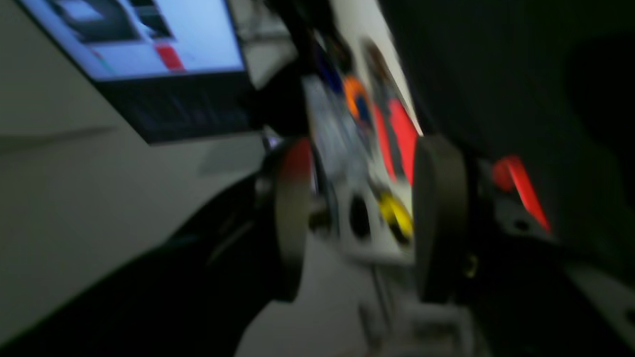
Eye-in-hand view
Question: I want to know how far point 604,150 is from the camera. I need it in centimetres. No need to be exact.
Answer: Approximately 15 centimetres

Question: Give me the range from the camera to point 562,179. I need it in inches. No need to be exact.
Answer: Approximately 7 inches

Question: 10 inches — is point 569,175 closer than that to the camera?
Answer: Yes

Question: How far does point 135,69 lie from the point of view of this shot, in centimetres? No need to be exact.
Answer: Approximately 110 centimetres

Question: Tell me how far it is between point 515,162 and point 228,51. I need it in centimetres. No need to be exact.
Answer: Approximately 96 centimetres

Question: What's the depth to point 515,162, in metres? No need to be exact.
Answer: Approximately 0.22 metres

